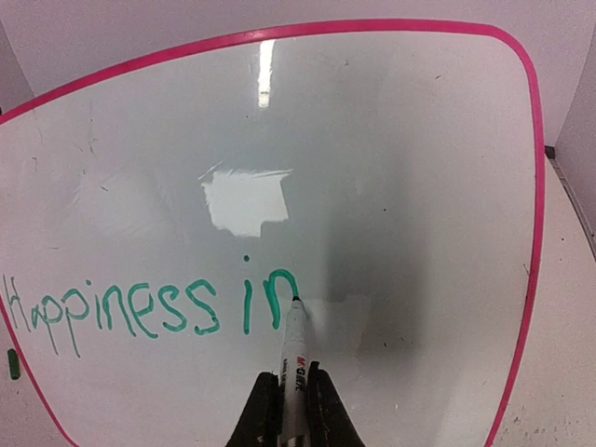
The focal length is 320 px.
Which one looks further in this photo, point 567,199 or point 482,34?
point 567,199

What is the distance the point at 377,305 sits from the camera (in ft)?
0.48

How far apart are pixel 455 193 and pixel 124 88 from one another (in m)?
0.16

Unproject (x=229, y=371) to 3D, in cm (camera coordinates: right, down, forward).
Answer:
(-3.4, 7.9, 16.1)

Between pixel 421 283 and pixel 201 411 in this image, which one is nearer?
pixel 421 283

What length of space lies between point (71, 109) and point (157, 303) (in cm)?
11.5

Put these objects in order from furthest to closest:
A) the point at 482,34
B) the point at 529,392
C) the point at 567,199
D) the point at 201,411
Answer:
the point at 567,199 > the point at 529,392 > the point at 201,411 > the point at 482,34

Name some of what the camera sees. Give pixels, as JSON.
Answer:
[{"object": "marker", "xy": [295, 354]}]

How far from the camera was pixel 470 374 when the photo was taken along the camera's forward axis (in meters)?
0.15

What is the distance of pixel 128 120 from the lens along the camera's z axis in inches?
5.34

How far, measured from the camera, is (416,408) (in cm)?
15.7

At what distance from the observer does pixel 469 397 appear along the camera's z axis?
15.4 centimetres

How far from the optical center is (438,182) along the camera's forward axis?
0.13 m

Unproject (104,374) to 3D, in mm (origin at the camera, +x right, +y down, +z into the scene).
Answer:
(-124, 99, 172)

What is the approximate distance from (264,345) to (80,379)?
14.5 cm

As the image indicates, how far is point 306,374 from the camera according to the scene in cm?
8.5

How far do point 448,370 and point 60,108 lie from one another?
258 mm

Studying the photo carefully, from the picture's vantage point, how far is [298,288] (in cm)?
14.8
